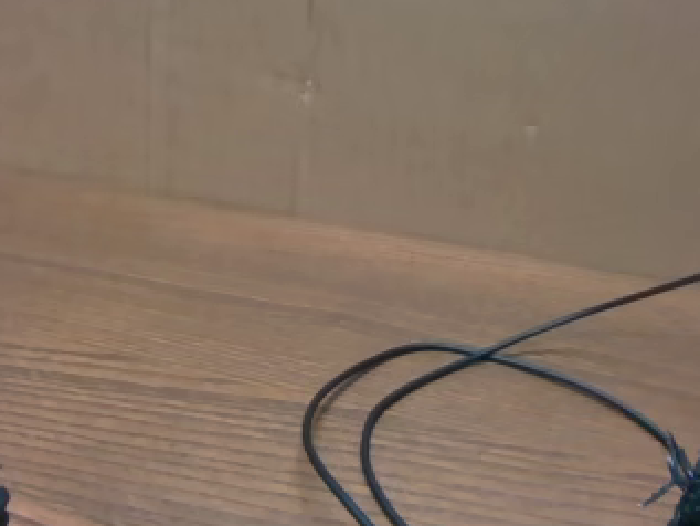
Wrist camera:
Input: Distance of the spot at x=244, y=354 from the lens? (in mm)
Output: approximately 460 mm
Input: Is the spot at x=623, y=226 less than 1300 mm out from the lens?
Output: yes
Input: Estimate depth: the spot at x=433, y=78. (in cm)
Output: approximately 58.5 cm
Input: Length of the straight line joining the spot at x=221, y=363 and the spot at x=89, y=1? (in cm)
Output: approximately 37.1 cm
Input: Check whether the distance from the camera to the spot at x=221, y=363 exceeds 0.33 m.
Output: yes
